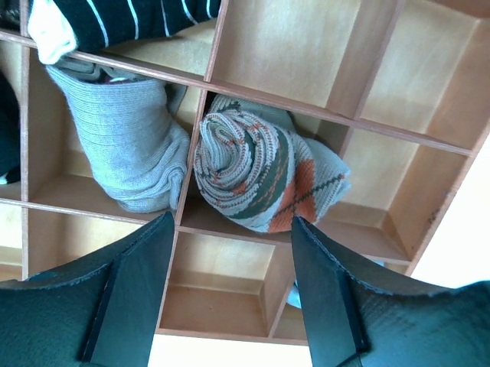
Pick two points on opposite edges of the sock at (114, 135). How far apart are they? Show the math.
True span ≈ 5.2 cm
Edges: (84, 149), (168, 113)
Span in pixels = sqrt((168 - 84)^2 + (149 - 113)^2) = 91 px
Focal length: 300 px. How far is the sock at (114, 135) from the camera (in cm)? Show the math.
Distance from the camera = focal length * true span / span in pixels = 300 * 5.2 / 91 = 17.1 cm
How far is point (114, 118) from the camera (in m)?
0.142
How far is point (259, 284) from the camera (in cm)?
26.7
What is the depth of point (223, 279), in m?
0.260
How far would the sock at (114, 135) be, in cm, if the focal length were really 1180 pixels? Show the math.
Distance from the camera = focal length * true span / span in pixels = 1180 * 5.2 / 91 = 67.4 cm
